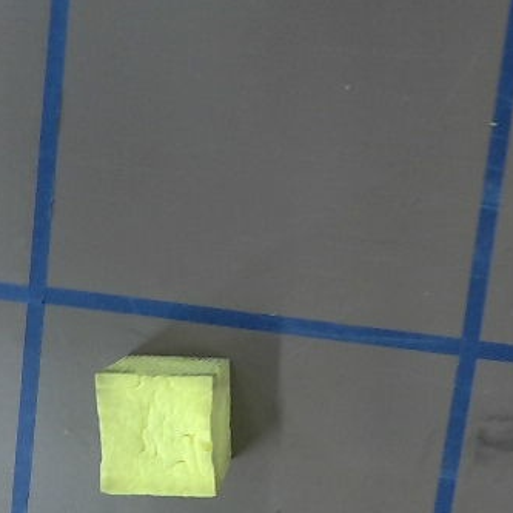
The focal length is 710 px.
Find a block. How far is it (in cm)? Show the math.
Position in the image: (164, 405)
Endpoints: (163, 356), (163, 495)
Span in the image = 495 - 356 = 139 px
Actual span ~ 7.5 cm
Distance from the camera = focal length * actual span / span in the image = 710 * 7.5 / 139 = 38.3 cm
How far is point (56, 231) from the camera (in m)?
0.40
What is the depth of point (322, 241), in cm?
39.2
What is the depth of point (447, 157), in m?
0.38
